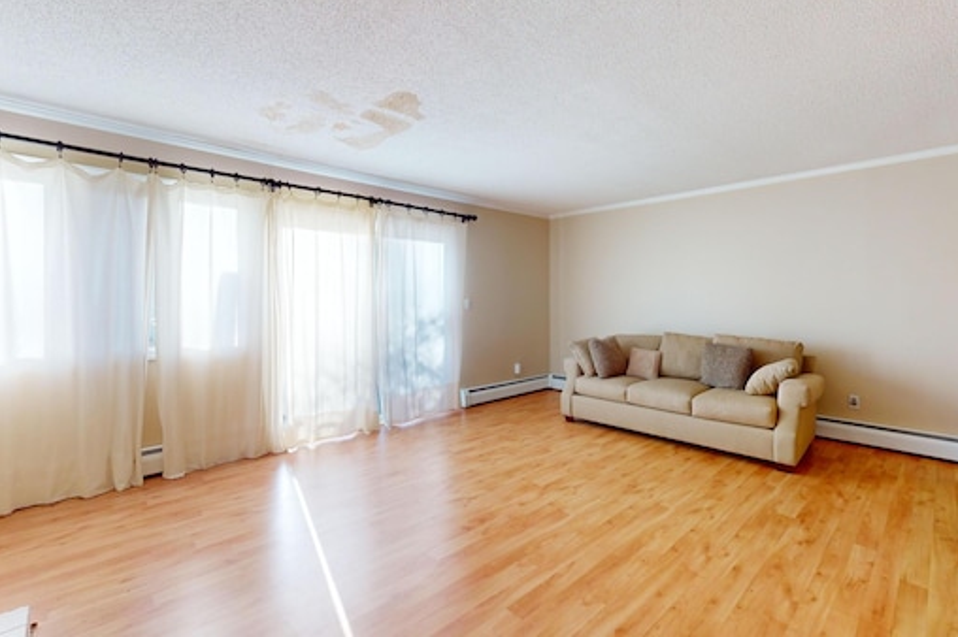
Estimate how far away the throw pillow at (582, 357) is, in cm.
477.7
